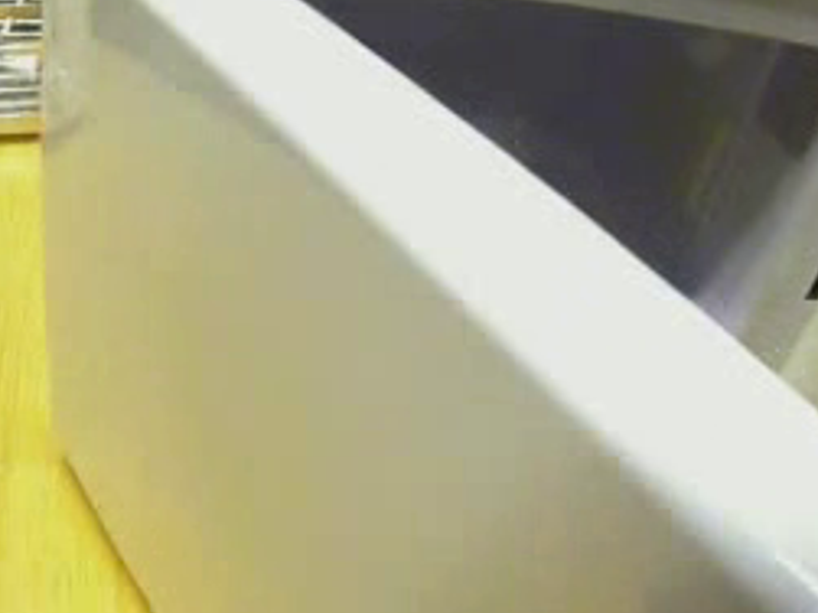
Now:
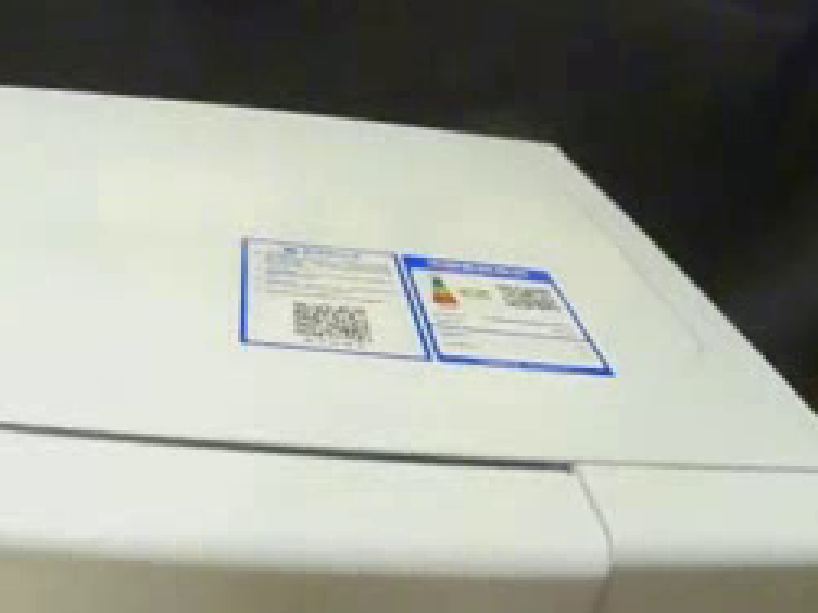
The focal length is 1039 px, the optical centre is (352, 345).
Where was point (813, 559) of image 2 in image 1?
out of view
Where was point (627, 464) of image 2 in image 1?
out of view
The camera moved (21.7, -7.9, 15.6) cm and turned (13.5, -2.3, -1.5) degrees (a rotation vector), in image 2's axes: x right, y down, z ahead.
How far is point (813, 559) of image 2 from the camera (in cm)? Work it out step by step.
Match in image 1: out of view, so can't triangulate
Estimated depth ≈ 17.4 cm
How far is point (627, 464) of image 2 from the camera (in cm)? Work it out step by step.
Match in image 1: out of view, so can't triangulate
Estimated depth ≈ 18.9 cm
